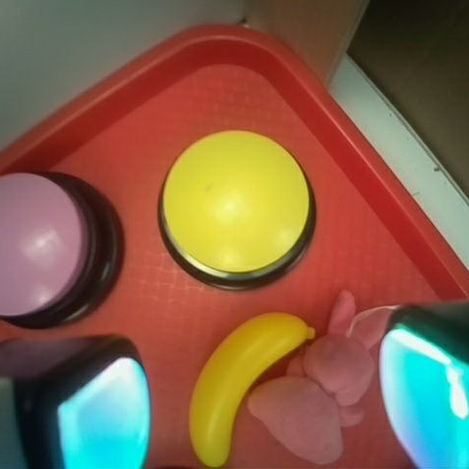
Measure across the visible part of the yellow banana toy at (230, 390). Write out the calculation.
Physical size: about 8.0 cm
Edge pixels: (192, 445), (285, 313)
Size in the image = sqrt((285 - 192)^2 + (445 - 313)^2) = 161 px
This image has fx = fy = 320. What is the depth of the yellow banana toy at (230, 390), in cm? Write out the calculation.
Depth = focal length * physical size / size in the image = 320 * 8.0 / 161 = 15.9 cm
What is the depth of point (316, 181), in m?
0.194
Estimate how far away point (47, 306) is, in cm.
14.9
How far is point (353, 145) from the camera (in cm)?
18.1
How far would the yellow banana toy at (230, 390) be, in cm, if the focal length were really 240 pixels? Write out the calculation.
Depth = focal length * physical size / size in the image = 240 * 8.0 / 161 = 11.9 cm
